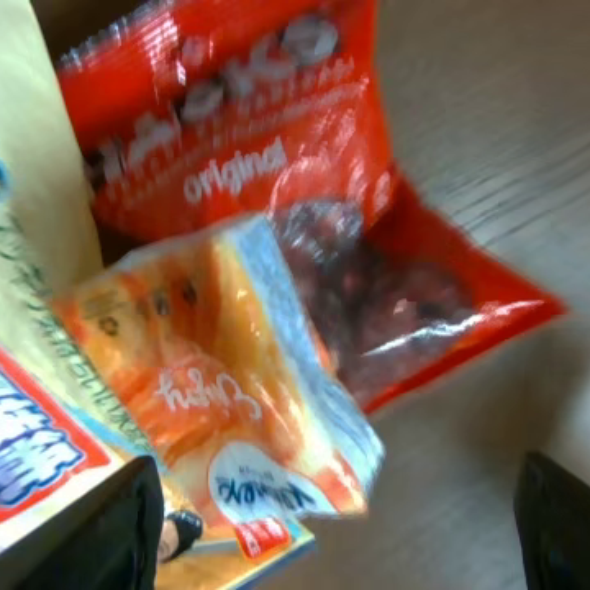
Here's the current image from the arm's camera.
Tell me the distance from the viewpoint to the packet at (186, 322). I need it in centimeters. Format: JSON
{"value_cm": 11.3}

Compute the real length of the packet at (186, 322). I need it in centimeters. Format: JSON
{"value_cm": 7.4}

